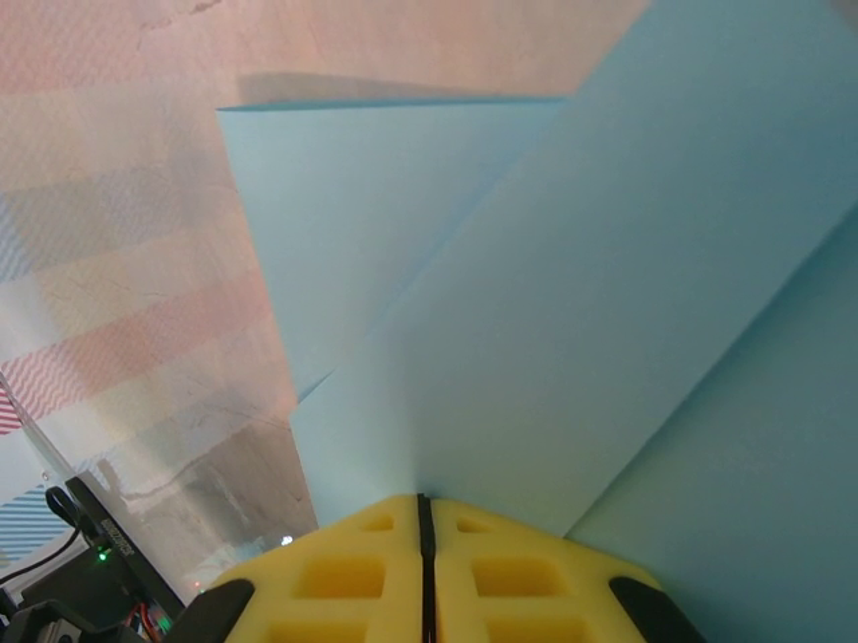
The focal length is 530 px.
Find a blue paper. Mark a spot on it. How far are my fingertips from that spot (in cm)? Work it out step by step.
Where the fingertips would meet: at (431, 521), depth ~ 9.3 cm
Blue paper: at (695, 170), depth ~ 4.3 cm
Forward = object depth - fingertip depth = 4.3 - 9.3 = -5.0 cm
Right of the fingertips ~ 2.1 cm
Down from the fingertips ~ -4.8 cm
Total distance = sqrt(forward**2 + right**2 + down**2) = sqrt((-5.0)**2 + 2.1**2 + (-4.8)**2) = 7.2 cm
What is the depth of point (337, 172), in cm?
7.3
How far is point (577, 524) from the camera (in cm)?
7.0
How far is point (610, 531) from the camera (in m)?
0.066
